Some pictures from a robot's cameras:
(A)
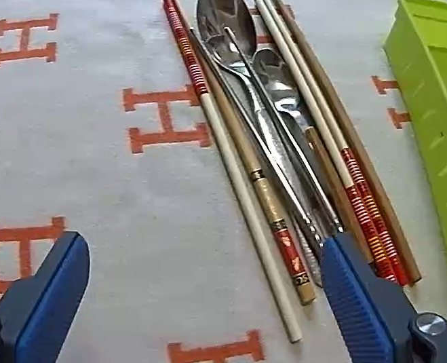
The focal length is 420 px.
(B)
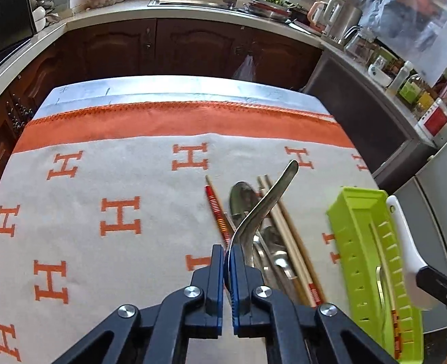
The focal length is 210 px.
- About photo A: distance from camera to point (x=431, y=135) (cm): 24.7
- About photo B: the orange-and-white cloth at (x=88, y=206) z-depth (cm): 19.7
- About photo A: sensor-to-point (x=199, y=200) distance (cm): 22.4
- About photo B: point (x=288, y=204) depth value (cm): 26.0
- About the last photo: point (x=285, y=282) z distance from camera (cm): 18.9
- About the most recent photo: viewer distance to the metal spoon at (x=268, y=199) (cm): 14.5
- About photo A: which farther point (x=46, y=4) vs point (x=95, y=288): point (x=46, y=4)
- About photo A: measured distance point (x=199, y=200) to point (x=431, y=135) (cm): 15.5
